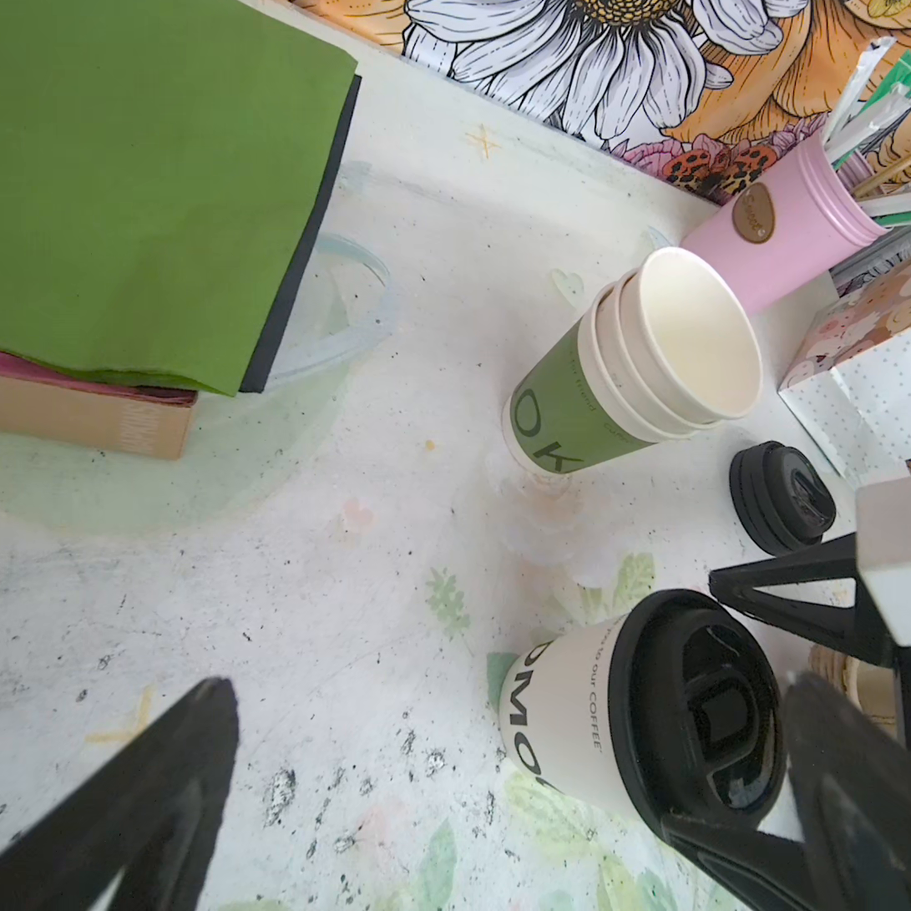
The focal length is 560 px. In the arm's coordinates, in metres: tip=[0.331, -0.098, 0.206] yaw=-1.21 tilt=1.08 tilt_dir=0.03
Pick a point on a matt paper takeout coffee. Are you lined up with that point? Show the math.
Matt paper takeout coffee: at (579, 712)
Going straight down, the gripper lands at: (263, 733)
Gap right in the picture: about 0.105 m
Gap up in the picture: about 0.005 m
Picture right, in the arm's axes = (cos(yaw), sin(yaw)) = (cos(-1.21), sin(-1.21)) = (0.353, -0.936)
Picture up, in the arm's axes = (-sin(yaw), cos(yaw)) = (0.936, 0.353)
Move = gap right * picture right + gap up * picture up = 0.105 * (0.353, -0.936) + 0.005 * (0.936, 0.353) = (0.042, -0.097) m
New position = tip + move = (0.331, -0.098) + (0.042, -0.097) = (0.373, -0.195) m
Length of the move = sqrt(0.042^2 + (-0.097)^2) = 0.106 m
Lined up (within 0.02 m)? 0.106 >= 0.02, so no
